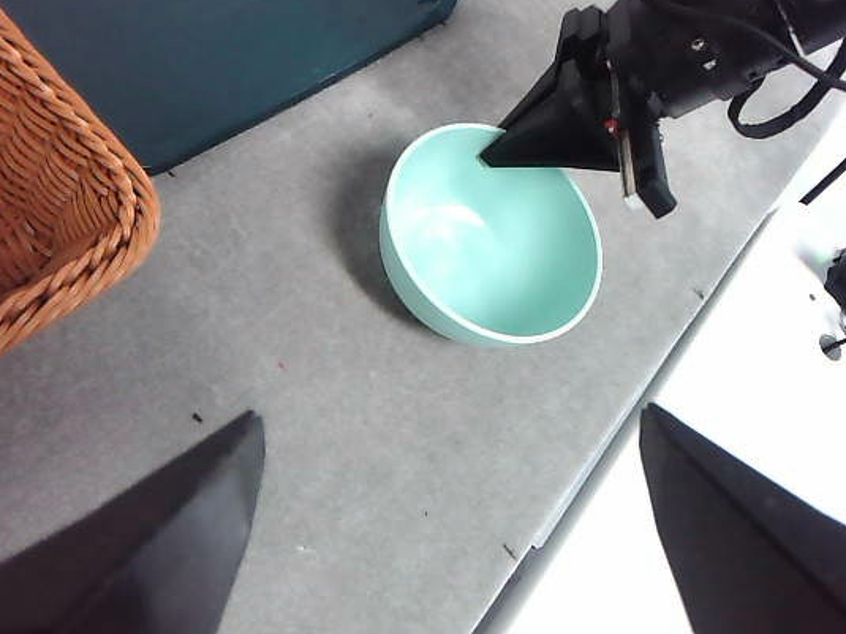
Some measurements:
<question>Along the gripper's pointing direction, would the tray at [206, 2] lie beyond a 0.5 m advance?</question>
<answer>no</answer>
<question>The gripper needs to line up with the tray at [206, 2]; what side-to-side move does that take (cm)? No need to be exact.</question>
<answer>Around 14 cm to the left.</answer>
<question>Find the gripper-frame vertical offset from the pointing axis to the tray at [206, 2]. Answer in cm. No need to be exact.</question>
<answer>It's 6 cm up in the gripper's frame.</answer>
